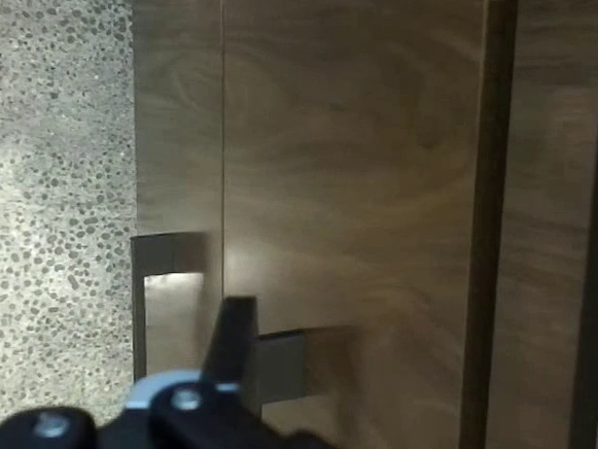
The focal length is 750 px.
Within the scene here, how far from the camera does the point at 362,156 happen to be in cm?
32.8

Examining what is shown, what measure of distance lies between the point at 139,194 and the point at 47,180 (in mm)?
105

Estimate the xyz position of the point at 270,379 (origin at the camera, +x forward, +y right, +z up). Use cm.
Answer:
(39.9, -1.5, -8.2)

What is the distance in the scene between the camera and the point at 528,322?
0.761 ft

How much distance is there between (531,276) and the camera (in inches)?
8.99

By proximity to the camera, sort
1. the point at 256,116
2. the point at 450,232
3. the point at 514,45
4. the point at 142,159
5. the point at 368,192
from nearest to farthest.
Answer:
the point at 514,45
the point at 450,232
the point at 368,192
the point at 256,116
the point at 142,159

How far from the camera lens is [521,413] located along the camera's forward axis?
238 mm

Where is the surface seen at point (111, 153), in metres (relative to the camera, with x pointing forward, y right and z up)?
(0.843, -0.207, 0.078)

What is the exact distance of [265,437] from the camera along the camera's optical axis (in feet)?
0.324

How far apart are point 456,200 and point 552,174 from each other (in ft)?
0.161

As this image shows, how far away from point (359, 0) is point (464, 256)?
0.417 ft

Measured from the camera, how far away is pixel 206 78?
0.539m

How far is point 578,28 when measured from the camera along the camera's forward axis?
204 mm

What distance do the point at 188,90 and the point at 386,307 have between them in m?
0.324

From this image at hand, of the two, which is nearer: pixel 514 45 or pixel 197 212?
pixel 514 45

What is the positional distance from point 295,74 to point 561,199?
0.205 meters

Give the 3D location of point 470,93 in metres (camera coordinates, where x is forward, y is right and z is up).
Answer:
(0.251, 0.058, 0.044)

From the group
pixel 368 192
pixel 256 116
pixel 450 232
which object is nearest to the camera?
pixel 450 232

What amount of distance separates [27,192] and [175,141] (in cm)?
26.2

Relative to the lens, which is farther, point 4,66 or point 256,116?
point 4,66

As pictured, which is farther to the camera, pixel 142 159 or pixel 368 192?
pixel 142 159

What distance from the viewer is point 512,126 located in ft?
0.765

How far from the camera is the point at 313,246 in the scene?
0.385 metres
